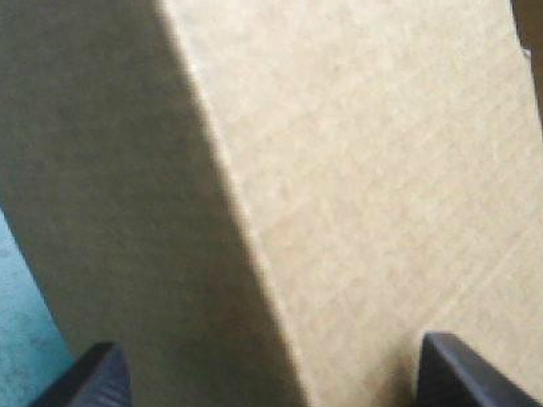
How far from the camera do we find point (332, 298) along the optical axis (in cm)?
11.1

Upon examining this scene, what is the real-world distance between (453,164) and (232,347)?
6.5 centimetres

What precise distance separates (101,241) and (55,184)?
1.6cm

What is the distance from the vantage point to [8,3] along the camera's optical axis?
0.378ft

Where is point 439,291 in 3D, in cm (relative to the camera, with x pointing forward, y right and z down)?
(13.7, 3.5, 1.8)

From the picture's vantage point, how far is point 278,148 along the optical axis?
0.339 ft

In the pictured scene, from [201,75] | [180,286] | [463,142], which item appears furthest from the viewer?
[463,142]

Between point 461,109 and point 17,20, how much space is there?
93mm

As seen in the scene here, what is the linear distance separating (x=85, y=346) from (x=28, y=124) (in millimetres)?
63

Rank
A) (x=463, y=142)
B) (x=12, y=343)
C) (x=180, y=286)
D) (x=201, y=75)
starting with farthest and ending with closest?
(x=12, y=343) > (x=463, y=142) > (x=180, y=286) > (x=201, y=75)

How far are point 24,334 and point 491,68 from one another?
288 millimetres

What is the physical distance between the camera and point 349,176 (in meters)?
0.12

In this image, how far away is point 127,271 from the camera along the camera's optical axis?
0.13m

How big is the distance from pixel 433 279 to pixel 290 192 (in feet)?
0.15

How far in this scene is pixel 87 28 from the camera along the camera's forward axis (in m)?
0.10

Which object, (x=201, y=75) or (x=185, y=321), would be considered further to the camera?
(x=185, y=321)

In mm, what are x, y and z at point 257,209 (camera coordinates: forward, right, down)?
(99, -2, 1)

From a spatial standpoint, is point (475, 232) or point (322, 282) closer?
point (322, 282)

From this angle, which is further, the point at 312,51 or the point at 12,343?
the point at 12,343

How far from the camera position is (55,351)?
35.7cm

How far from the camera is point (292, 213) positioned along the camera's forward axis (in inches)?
4.11

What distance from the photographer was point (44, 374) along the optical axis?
351mm

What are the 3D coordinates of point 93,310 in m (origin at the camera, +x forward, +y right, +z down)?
(0.151, -0.041, 0.025)
